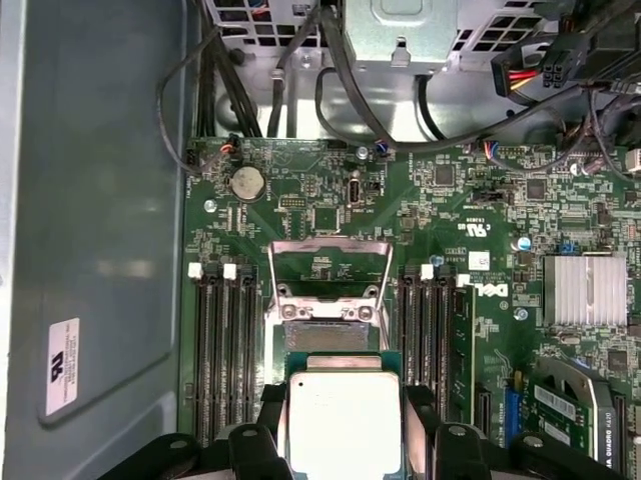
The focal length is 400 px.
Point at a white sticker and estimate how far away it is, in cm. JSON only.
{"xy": [65, 332], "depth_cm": 13.7}
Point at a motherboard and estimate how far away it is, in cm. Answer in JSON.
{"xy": [486, 272], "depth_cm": 24.6}
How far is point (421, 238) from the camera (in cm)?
24.7
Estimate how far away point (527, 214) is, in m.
0.248
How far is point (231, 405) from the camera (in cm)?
24.1
